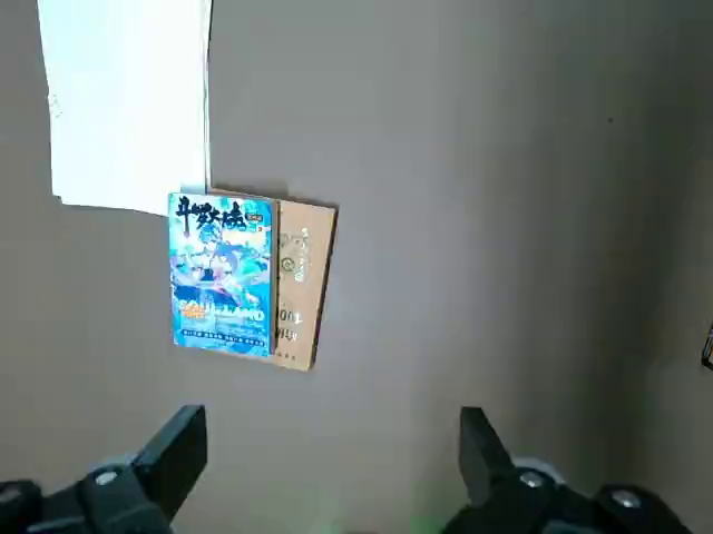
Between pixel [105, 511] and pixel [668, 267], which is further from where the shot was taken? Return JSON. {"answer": "pixel [668, 267]"}
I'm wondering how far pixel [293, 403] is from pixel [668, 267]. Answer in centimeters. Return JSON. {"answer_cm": 53.7}
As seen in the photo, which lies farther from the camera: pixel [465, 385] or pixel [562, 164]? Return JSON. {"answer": "pixel [465, 385]"}
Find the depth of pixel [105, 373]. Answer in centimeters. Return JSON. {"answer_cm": 66.5}
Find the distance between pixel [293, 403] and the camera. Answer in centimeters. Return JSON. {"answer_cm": 64.2}
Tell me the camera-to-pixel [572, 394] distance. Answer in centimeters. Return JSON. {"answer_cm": 59.1}
